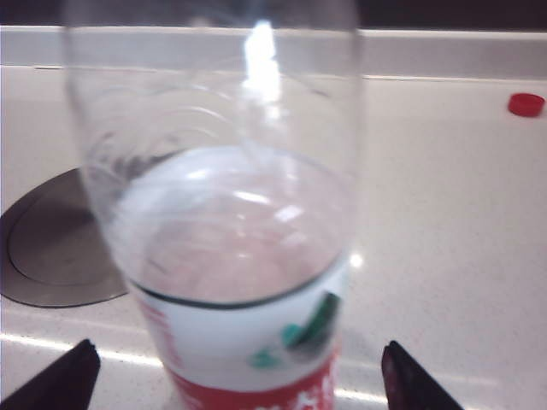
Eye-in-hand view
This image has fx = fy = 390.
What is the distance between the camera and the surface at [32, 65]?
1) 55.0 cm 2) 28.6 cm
1
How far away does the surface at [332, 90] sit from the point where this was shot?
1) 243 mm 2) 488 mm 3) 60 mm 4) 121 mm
2
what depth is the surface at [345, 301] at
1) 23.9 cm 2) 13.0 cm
1
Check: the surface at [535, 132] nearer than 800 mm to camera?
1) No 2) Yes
2
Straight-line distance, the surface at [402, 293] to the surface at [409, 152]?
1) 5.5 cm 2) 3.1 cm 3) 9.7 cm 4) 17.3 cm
4
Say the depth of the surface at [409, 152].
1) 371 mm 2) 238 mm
1
